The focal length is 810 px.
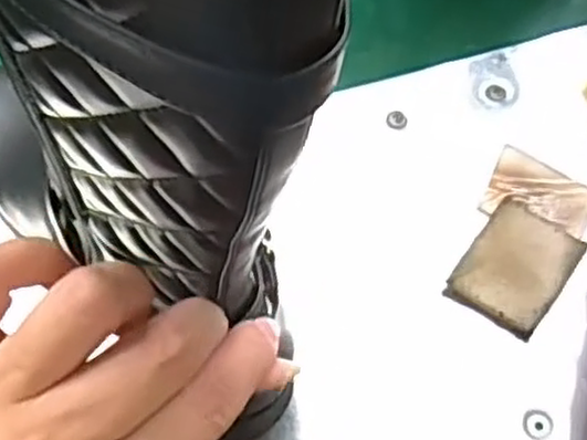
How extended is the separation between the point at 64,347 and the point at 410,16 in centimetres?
45.6

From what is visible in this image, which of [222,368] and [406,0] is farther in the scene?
[406,0]

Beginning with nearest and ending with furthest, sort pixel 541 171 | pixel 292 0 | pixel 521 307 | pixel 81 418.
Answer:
pixel 292 0 → pixel 81 418 → pixel 521 307 → pixel 541 171

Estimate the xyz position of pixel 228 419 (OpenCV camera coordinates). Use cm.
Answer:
(-1.8, 5.5, 22.1)

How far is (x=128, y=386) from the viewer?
0.204m

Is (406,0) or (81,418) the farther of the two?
(406,0)

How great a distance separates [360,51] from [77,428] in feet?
1.519

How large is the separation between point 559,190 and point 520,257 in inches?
2.09

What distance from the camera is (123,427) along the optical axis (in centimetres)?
20.3

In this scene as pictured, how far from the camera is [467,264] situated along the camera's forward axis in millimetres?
409

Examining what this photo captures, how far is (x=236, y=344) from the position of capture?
9.27 inches

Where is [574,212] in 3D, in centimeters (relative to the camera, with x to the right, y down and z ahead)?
(14.9, -0.4, 42.6)

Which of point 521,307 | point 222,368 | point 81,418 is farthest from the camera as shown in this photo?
point 521,307

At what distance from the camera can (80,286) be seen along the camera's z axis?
0.662ft

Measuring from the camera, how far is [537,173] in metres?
0.437

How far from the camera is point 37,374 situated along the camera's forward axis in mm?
200

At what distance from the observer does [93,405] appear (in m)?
0.201

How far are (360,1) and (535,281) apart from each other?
277 millimetres

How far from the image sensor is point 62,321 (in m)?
0.200

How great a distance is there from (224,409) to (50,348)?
0.166 ft

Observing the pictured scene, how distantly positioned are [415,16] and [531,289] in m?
0.269

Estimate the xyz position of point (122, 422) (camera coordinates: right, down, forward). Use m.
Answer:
(-0.043, 0.051, 0.203)
